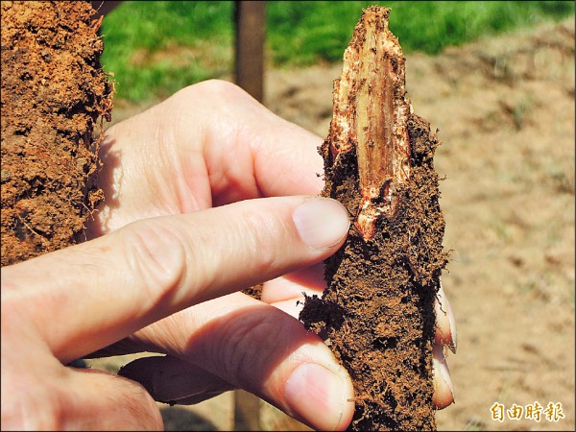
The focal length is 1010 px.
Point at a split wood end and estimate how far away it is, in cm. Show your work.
Pixel: (373, 115)
Endpoints: (370, 8), (372, 234)
Span in pixels = √((372 - 370)² + (234 - 8)²) = 226 px
True span ≈ 6.1 cm
Depth = focal length · true span / span in pixels = 1010 · 6.1 / 226 = 27.3 cm
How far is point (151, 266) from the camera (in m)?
0.235
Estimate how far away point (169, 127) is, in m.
0.353
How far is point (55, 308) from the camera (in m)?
0.223
